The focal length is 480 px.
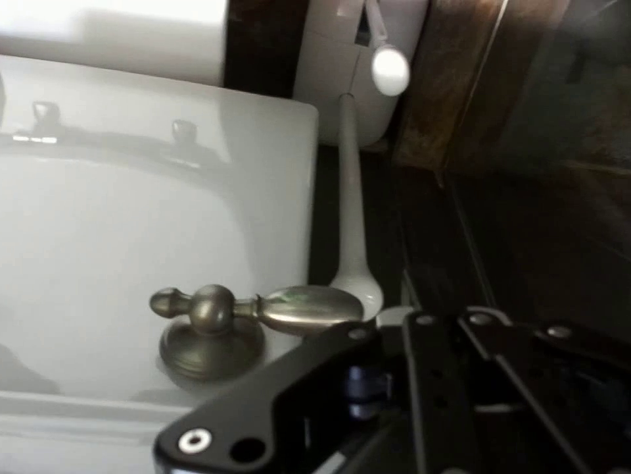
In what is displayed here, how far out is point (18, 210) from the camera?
0.266 meters

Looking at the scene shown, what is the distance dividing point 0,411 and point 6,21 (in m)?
0.405

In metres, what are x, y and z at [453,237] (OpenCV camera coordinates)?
(0.171, 0.001, 0.587)

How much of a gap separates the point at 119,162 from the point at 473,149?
20.47 inches

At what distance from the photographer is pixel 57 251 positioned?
24.3cm

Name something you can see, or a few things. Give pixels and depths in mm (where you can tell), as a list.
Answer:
- white toilet brush (351, 216): 450 mm
- dark glass shower wall (608, 230)
- handle (312, 310): 190 mm

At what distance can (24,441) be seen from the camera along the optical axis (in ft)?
0.537

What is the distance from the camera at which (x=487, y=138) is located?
26.79 inches

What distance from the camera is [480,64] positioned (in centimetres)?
61.6

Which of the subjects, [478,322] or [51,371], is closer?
[478,322]

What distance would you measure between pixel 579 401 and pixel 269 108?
37.1 cm

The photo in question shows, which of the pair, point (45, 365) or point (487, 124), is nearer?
point (45, 365)

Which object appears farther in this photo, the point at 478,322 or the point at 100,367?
the point at 100,367

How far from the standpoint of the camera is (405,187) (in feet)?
2.221

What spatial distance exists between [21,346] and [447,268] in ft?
1.426

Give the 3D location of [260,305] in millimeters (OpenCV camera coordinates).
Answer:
(-22, 27, 192)

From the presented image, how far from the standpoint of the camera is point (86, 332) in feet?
0.672

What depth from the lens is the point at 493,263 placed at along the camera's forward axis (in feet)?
1.832
